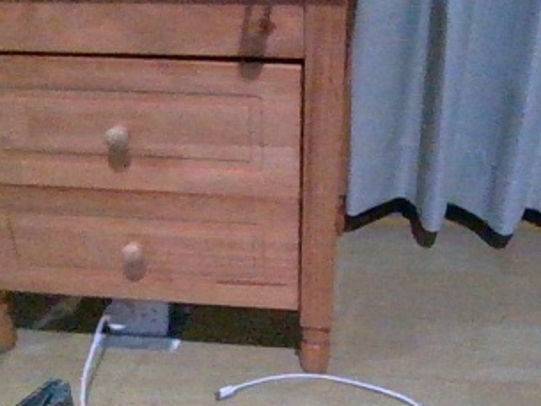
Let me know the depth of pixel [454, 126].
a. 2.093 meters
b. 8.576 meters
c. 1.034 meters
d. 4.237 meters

c.

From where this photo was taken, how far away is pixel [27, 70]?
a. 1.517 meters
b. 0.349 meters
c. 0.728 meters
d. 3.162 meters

c.

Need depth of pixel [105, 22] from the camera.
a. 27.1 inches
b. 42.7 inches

a.

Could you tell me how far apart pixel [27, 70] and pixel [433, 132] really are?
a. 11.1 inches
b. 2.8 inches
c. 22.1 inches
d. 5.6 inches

c.

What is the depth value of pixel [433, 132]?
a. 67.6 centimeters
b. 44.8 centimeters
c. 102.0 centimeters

c.

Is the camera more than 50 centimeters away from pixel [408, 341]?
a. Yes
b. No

a.

